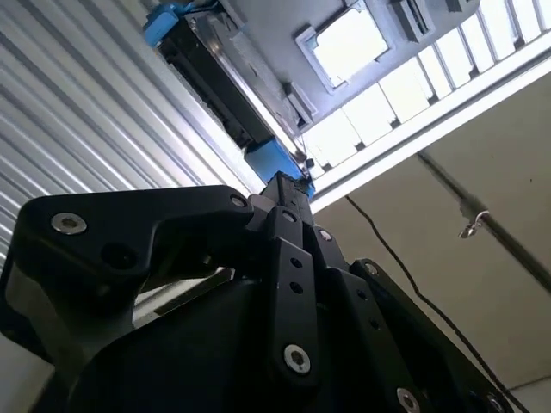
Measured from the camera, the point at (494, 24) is 11 inches away.
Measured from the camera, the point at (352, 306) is 3 inches away.
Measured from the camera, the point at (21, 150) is 13 inches away.
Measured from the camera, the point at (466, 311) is 40 inches away.
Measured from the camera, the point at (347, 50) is 11 inches away.
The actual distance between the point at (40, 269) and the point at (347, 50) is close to 11 inches.
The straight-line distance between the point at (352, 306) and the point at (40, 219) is 3 inches.
